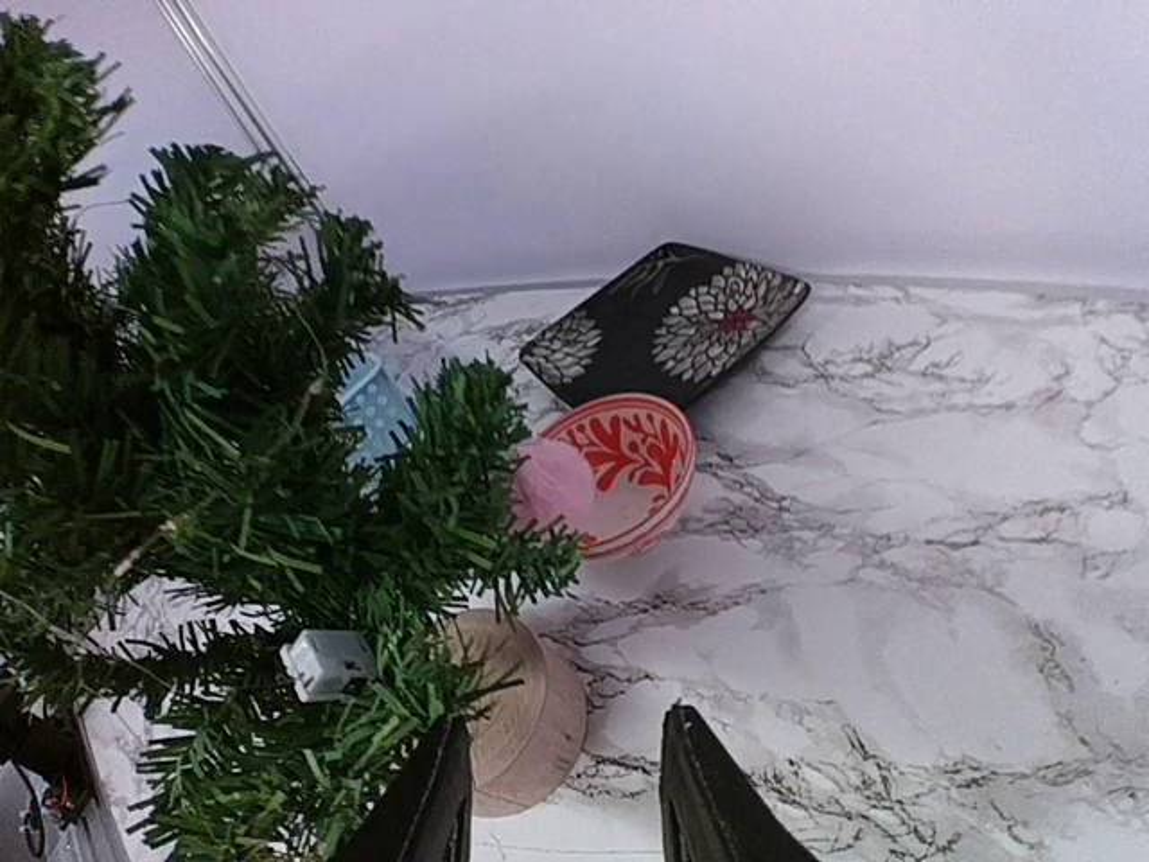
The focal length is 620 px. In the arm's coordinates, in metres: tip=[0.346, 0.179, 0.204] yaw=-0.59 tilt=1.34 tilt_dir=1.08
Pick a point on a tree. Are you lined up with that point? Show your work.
Tree: pixel (216, 485)
Spot straight below the gripper: below the picture
Error right in the picture ≈ -0.067 m
Error up in the picture ≈ 0.050 m
Picture right, in the arm's axes = (cos(yaw), sin(yaw)) = (cos(-0.59), sin(-0.59)) = (0.831, -0.556)
Picture up, in the arm's axes = (-sin(yaw), cos(yaw)) = (0.556, 0.831)
Move = error right * picture right + error up * picture up = -0.067 * (0.831, -0.556) + 0.050 * (0.556, 0.831) = (-0.028, 0.079) m
Target = tip + move = (0.346, 0.179) + (-0.028, 0.079) = (0.318, 0.258) m
Length of the move = sqrt((-0.028)^2 + 0.079^2) = 0.084 m
Lined up (within 0.02 m)? 0.084 >= 0.02, so no
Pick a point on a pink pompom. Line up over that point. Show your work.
Pink pompom: pixel (553, 485)
Spot straight below the gripper: below the picture
Error right in the picture ≈ -0.044 m
Error up in the picture ≈ 0.158 m
Picture right, in the arm's axes = (cos(yaw), sin(yaw)) = (cos(-0.59), sin(-0.59)) = (0.831, -0.556)
Picture up, in the arm's axes = (-sin(yaw), cos(yaw)) = (0.556, 0.831)
Move = error right * picture right + error up * picture up = -0.044 * (0.831, -0.556) + 0.158 * (0.556, 0.831) = (0.051, 0.156) m
Target = tip + move = (0.346, 0.179) + (0.051, 0.156) = (0.397, 0.335) m
Length of the move = sqrt(0.051^2 + 0.156^2) = 0.164 m
Lined up already (within 0.02 m)? 0.164 >= 0.02, so no
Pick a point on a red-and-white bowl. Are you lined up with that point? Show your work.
Red-and-white bowl: pixel (629, 467)
Spot straight below the gripper: below the picture
Error right in the picture ≈ -0.033 m
Error up in the picture ≈ 0.246 m
Picture right, in the arm's axes = (cos(yaw), sin(yaw)) = (cos(-0.59), sin(-0.59)) = (0.831, -0.556)
Picture up, in the arm's axes = (-sin(yaw), cos(yaw)) = (0.556, 0.831)
Move = error right * picture right + error up * picture up = -0.033 * (0.831, -0.556) + 0.246 * (0.556, 0.831) = (0.109, 0.223) m
Target = tip + move = (0.346, 0.179) + (0.109, 0.223) = (0.455, 0.402) m
Length of the move = sqrt(0.109^2 + 0.223^2) = 0.248 m
Lined up (within 0.02 m)? 0.248 >= 0.02, so no
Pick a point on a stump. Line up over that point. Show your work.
Stump: pixel (521, 710)
Spot straight below the gripper: below the picture
Error right in the picture ≈ -0.091 m
Error up in the picture ≈ 0.081 m
Picture right, in the arm's axes = (cos(yaw), sin(yaw)) = (cos(-0.59), sin(-0.59)) = (0.831, -0.556)
Picture up, in the arm's axes = (-sin(yaw), cos(yaw)) = (0.556, 0.831)
Move = error right * picture right + error up * picture up = -0.091 * (0.831, -0.556) + 0.081 * (0.556, 0.831) = (-0.031, 0.118) m
Target = tip + move = (0.346, 0.179) + (-0.031, 0.118) = (0.315, 0.297) m
Length of the move = sqrt((-0.031)^2 + 0.118^2) = 0.122 m
Lined up already (within 0.02 m)? 0.122 >= 0.02, so no
